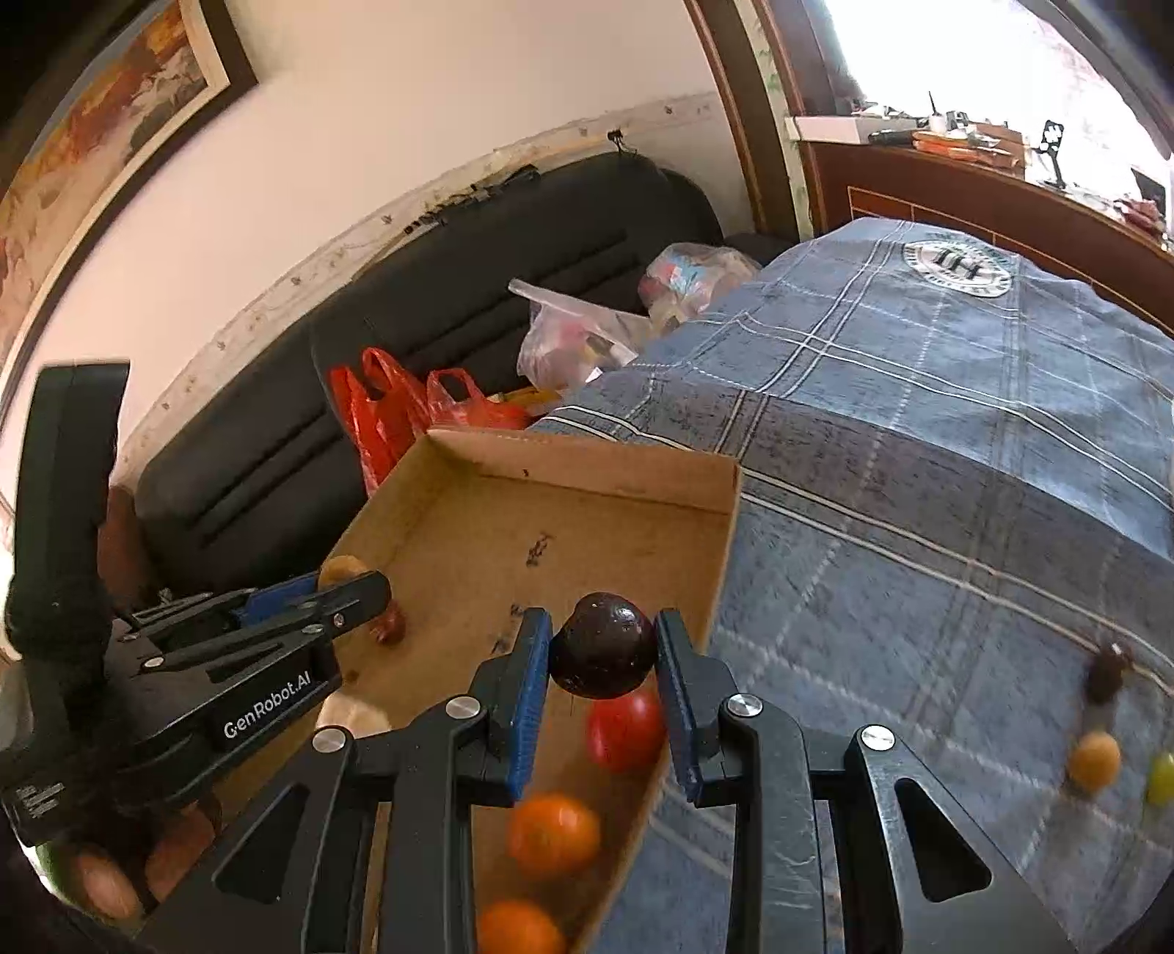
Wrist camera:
What's the grasp width for the dark purple fruit seen at column 604, row 644?
=> about 2.5 centimetres
Compare the depth of the blue checked cover seen at column 917, row 513 and the red tomato seen at column 625, row 732. Which is farther?
=> the blue checked cover
How distant is the red tomato seen at column 625, row 732 from the dark purple fruit seen at column 604, row 644?
=> about 6.0 centimetres
